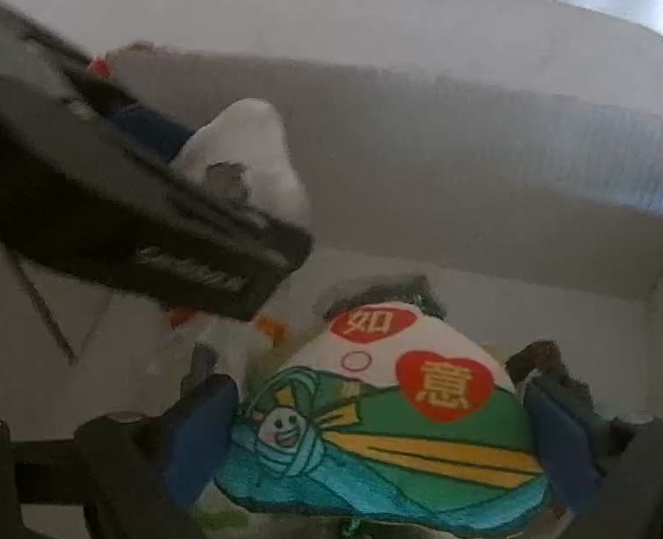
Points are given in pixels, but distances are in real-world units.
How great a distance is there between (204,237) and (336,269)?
19.5cm

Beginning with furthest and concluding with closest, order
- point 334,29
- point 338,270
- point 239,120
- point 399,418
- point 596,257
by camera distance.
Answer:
1. point 334,29
2. point 338,270
3. point 596,257
4. point 239,120
5. point 399,418

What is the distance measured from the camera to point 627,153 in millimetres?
238

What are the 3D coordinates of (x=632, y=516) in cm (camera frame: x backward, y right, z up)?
(-6.6, 3.5, -2.9)

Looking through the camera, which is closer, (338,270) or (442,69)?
(338,270)

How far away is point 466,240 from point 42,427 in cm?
21.7

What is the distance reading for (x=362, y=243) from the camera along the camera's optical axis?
32.2 centimetres

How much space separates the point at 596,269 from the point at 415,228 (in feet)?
0.293

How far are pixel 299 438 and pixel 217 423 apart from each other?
1.6 cm

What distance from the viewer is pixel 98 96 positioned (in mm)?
191

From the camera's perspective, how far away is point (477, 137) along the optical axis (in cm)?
25.8

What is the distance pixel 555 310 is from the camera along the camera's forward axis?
11.68 inches

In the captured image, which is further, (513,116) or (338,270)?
(338,270)

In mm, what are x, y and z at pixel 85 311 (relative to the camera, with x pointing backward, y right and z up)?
(-292, -117, -21)

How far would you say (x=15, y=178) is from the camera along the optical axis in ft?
0.340

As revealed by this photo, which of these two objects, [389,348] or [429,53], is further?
[429,53]

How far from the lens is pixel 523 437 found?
122 millimetres

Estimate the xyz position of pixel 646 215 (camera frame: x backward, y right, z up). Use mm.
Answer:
(-256, 136, 23)

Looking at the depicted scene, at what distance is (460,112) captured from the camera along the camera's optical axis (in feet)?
0.826

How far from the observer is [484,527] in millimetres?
115

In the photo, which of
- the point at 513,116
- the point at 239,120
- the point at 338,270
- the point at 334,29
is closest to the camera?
the point at 239,120

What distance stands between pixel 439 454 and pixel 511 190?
177 millimetres
